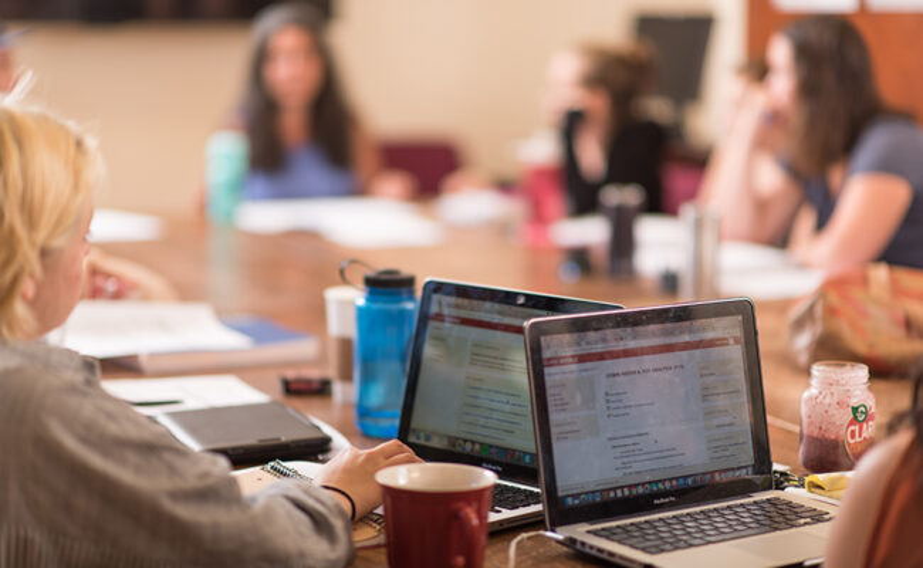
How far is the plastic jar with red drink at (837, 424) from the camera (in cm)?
254.9
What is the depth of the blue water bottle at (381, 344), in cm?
273.9
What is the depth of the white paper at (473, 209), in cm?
545.7
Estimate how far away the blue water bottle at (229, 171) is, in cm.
509.6
